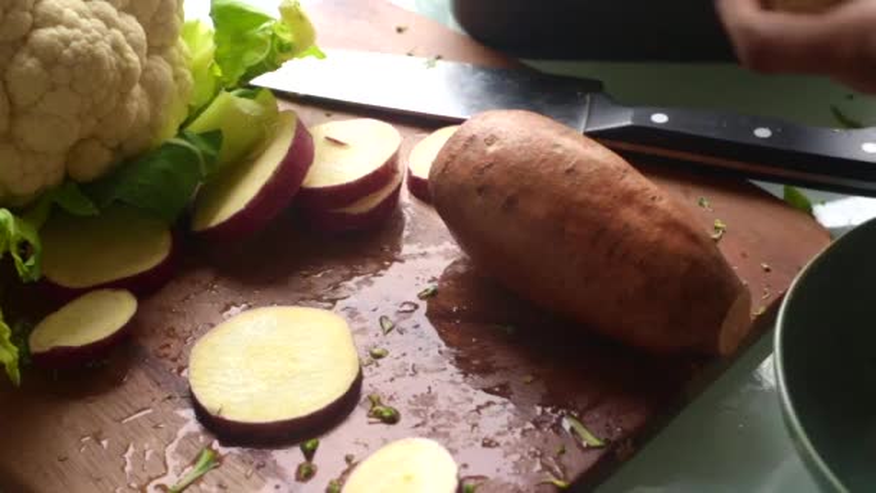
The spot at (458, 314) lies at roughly 60.0 centimetres from the camera.
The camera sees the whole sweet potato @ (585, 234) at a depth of 57.1 centimetres.
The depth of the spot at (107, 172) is 62.6 centimetres.
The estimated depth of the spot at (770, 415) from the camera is 57.9 centimetres.
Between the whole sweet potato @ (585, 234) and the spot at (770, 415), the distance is 10.0 centimetres.
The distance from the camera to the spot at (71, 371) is 57.8 centimetres.
